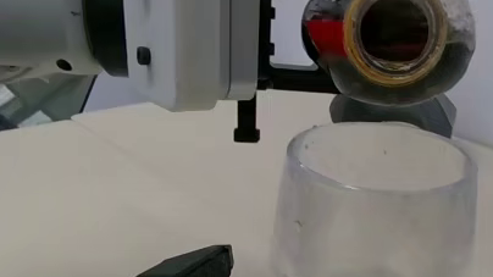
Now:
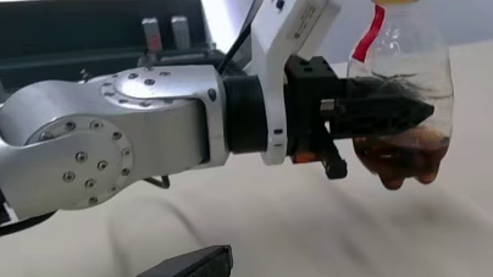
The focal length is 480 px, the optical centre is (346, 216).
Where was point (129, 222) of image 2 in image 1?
out of view
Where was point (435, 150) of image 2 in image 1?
moved
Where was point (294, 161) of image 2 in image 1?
moved
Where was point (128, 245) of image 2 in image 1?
out of view
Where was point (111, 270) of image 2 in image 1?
out of view
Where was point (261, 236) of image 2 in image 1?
out of view
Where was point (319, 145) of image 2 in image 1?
moved
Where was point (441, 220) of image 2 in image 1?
hidden
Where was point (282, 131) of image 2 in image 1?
moved
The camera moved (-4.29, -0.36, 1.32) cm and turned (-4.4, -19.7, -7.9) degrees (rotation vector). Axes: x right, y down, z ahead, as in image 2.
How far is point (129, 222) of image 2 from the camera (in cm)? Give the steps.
Same point in image 1: out of view, so can't triangulate
Depth by eye ~ 38.3 cm
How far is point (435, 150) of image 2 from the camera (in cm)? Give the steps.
Same point in image 1: it moved, so can't triangulate
Depth by eye ~ 34.3 cm
